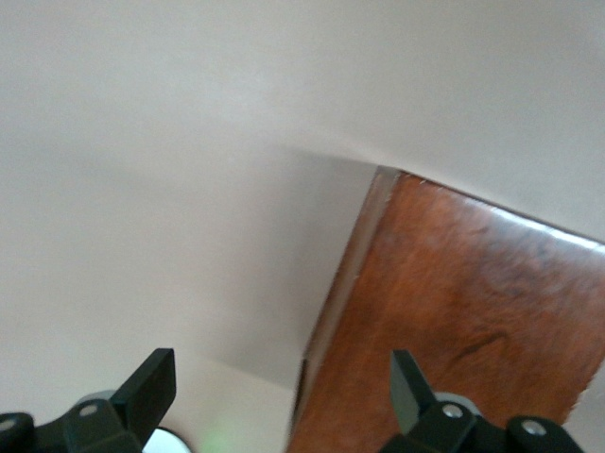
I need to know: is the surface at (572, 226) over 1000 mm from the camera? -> no
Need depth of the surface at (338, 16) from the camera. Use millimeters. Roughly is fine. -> The z-distance from the camera to the surface at (338, 16) is 515 mm.
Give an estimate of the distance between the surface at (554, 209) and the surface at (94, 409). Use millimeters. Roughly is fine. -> distance from the surface at (554, 209) to the surface at (94, 409) is roughly 613 mm
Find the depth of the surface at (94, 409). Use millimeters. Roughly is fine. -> The camera sees the surface at (94, 409) at a depth of 108 mm.
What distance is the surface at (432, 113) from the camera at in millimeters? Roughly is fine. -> Seen from the camera, the surface at (432, 113) lies at a depth of 526 mm.
